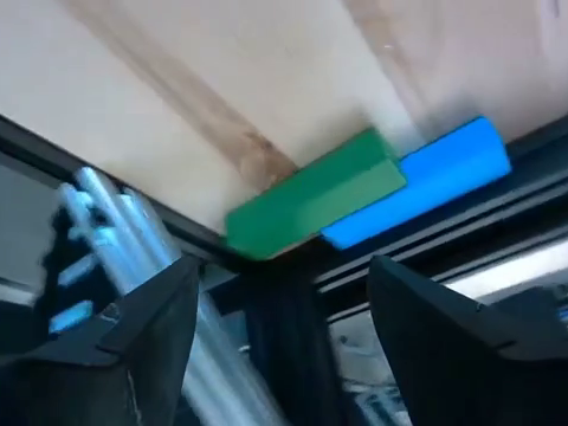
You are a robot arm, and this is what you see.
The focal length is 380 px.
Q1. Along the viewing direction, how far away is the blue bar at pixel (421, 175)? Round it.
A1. I'd say 16cm.

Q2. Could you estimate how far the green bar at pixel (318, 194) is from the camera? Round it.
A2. Estimated at 15cm.

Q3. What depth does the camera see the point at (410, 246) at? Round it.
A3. Looks like 19cm.

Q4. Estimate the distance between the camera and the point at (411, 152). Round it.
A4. Around 16cm.

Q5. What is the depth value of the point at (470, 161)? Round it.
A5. Depth: 15cm.

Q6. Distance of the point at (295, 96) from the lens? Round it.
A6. 13cm.

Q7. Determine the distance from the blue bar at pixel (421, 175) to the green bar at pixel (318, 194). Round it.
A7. Best guess: 4cm.

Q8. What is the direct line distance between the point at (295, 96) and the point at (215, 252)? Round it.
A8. It's about 9cm.

